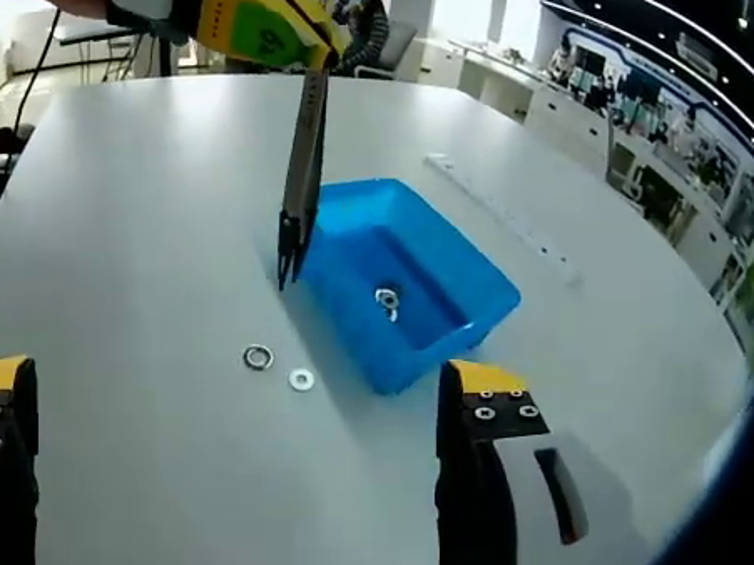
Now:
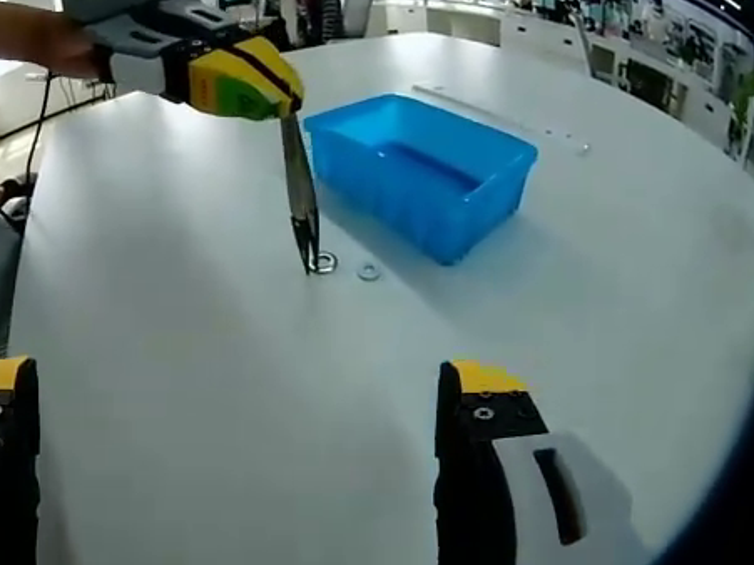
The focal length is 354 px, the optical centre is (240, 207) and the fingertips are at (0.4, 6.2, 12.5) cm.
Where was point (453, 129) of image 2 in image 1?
[444, 244]
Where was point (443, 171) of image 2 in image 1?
[421, 279]
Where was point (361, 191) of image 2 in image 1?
[327, 288]
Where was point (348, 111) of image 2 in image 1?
[339, 190]
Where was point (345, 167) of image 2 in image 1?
[316, 260]
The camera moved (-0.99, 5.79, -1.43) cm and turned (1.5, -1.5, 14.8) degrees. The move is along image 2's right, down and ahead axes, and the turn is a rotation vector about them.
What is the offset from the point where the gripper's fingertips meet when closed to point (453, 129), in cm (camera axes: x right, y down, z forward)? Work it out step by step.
Same point in image 1: (444, 244)
Lens distortion: too large to triangulate
Estimated depth ≈ 26.8 cm
Right of the camera ≈ 18.9 cm
Down from the camera ≈ -6.9 cm
From the fingertips = (right, down, depth) - fingertips = (18.9, -6.9, 26.8) - (0.4, 6.2, 12.5) = (18.5, -13.1, 14.3) cm
If I closed now, would that point be between the fingertips? no
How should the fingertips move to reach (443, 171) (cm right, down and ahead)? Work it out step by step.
Same point in image 1: (421, 279)
Lens distortion: too large to triangulate
Estimated depth ≈ 28.2 cm
Right of the camera ≈ 18.4 cm
Down from the camera ≈ -3.3 cm
From the fingertips = (right, down, depth) - fingertips = (18.4, -3.3, 28.2) - (0.4, 6.2, 12.5) = (18.0, -9.5, 15.7) cm
If I closed now, would that point be between the fingertips? no
